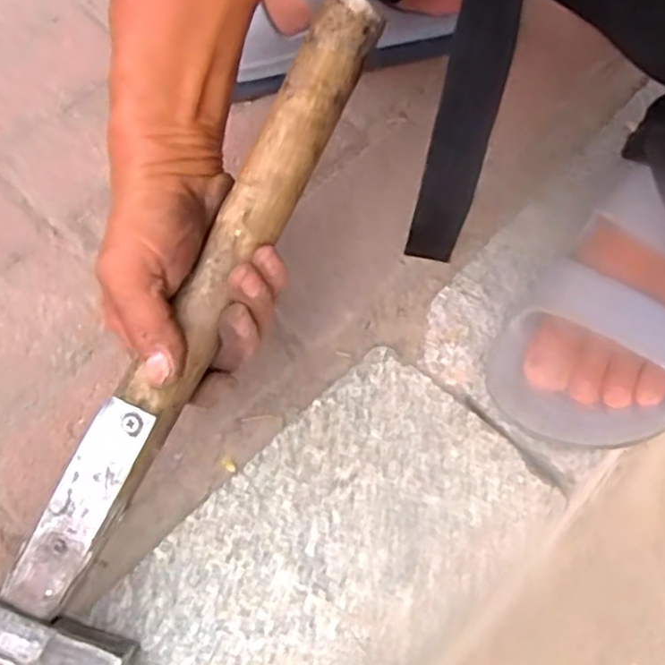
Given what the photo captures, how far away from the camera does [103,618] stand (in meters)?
0.385

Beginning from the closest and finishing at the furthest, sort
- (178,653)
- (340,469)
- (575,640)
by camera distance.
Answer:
1. (178,653)
2. (340,469)
3. (575,640)

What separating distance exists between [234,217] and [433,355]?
0.505 ft

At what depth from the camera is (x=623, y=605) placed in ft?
1.963

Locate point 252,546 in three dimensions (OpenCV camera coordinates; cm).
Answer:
(-4.5, 12.1, 39.5)

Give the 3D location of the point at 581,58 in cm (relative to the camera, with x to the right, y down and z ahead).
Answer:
(20.2, -22.2, 56.2)

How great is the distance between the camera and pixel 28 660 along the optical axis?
33.9cm

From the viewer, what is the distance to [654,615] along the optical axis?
591 millimetres

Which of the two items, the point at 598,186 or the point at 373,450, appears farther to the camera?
the point at 598,186

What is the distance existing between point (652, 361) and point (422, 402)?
13.4cm

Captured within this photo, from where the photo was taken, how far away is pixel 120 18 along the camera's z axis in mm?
358

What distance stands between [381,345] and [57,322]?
0.715ft

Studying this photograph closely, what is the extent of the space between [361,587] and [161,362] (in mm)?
161

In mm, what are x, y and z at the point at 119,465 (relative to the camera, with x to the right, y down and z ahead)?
(-106, 67, 354)

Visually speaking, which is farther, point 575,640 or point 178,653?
point 575,640

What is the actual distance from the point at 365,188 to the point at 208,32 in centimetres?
19.3

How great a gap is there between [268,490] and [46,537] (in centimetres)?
12.0

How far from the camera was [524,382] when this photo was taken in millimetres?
395

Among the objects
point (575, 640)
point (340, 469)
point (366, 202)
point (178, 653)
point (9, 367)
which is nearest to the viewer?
point (178, 653)

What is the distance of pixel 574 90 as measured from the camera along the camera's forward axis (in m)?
0.551

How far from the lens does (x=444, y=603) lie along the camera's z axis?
36.8 cm

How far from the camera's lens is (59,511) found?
0.350 m
